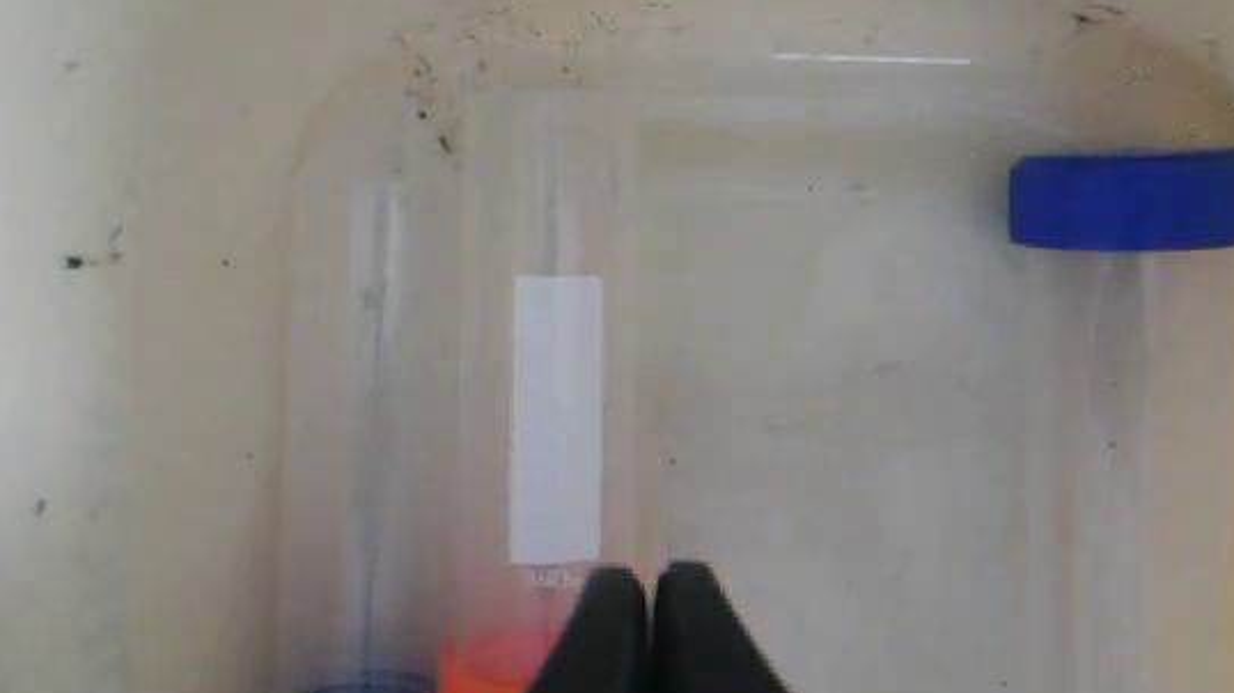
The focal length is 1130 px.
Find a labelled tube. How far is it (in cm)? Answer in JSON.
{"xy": [558, 421], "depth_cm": 20.0}
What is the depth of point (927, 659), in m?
0.199
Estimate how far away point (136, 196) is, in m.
0.147
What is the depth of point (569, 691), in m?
0.090
